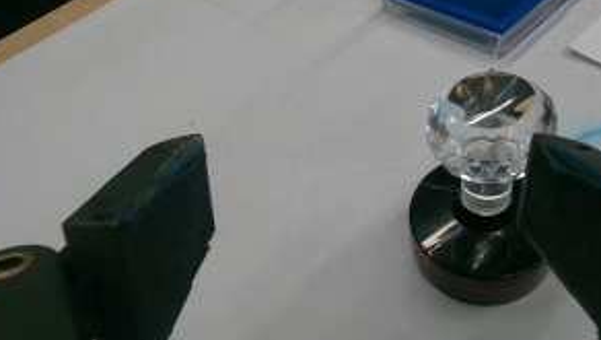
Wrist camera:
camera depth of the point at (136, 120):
10.9 inches.
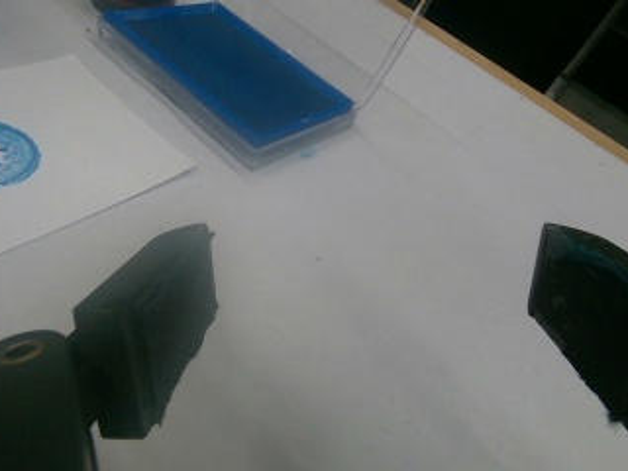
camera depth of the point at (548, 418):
6.7 inches.
